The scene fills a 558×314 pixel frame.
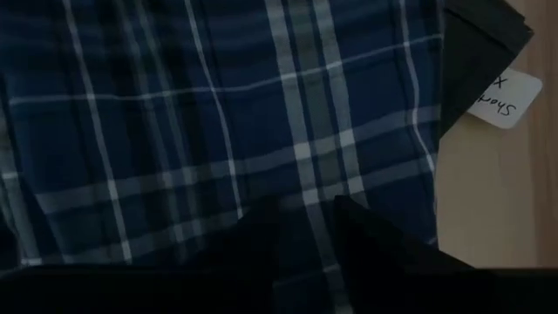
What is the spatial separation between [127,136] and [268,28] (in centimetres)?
7.0

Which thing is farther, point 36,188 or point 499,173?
point 499,173

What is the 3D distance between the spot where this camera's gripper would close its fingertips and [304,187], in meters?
0.008

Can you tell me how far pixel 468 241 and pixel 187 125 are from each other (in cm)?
18.8

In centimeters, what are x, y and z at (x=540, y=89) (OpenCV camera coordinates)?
(16.2, -4.3, 17.5)

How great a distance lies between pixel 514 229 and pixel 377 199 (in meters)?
0.132

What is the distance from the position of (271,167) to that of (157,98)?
0.053 meters

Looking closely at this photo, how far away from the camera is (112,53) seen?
4.37 inches

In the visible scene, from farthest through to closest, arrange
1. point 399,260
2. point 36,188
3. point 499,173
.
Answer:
point 499,173 > point 36,188 > point 399,260

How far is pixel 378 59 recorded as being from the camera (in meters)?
0.121

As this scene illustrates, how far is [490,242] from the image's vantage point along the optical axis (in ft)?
0.599

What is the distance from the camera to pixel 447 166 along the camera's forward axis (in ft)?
0.617

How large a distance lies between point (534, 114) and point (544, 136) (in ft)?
0.049

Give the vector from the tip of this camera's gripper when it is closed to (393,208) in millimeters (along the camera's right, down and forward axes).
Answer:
(36, 2, 6)

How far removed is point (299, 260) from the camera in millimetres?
109

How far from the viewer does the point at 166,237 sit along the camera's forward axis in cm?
11.4

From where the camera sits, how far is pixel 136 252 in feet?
0.367

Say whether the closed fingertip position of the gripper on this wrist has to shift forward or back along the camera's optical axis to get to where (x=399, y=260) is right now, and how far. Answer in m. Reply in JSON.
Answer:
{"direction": "back", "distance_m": 0.048}

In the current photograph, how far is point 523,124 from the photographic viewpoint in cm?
18.1

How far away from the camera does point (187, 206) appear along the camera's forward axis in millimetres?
114

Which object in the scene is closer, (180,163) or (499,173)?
(180,163)

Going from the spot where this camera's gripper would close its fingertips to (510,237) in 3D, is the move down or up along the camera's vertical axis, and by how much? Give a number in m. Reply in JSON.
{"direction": "down", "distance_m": 0.033}

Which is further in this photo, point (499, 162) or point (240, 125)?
point (499, 162)

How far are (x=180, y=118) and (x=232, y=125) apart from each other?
21 mm

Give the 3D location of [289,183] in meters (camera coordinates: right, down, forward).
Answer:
(0.004, 0.010, 0.114)

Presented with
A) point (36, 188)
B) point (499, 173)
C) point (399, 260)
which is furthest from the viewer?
point (499, 173)

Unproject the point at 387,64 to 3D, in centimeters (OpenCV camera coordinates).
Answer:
(4.6, -4.0, 12.1)
